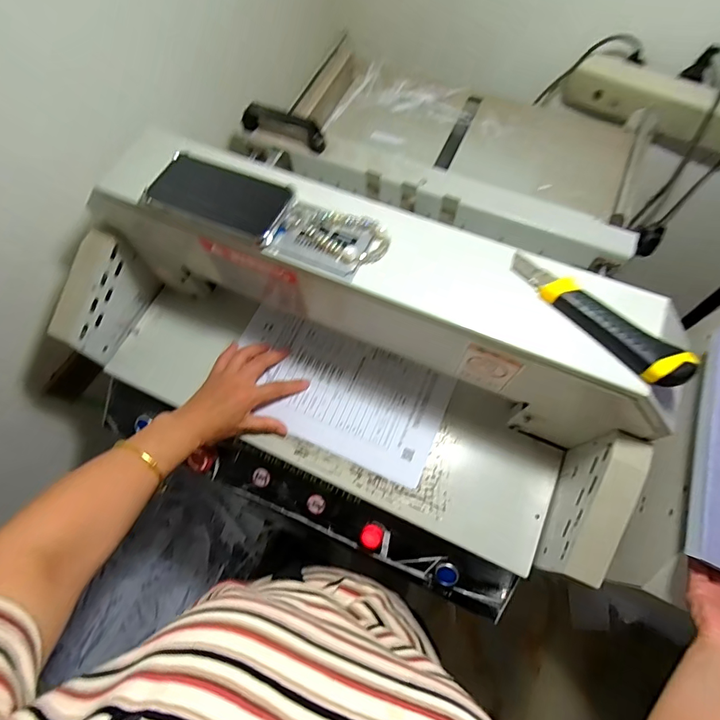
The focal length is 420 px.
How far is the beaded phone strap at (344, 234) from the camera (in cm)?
42.0
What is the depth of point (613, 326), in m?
0.36
